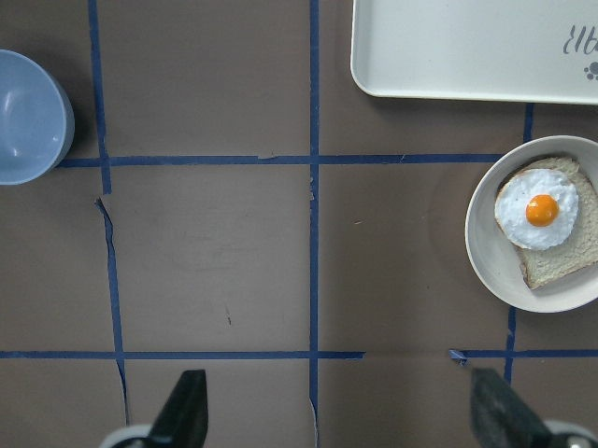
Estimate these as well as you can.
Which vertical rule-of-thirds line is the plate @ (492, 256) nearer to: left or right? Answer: Right
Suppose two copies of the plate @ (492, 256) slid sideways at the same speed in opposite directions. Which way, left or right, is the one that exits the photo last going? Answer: Left
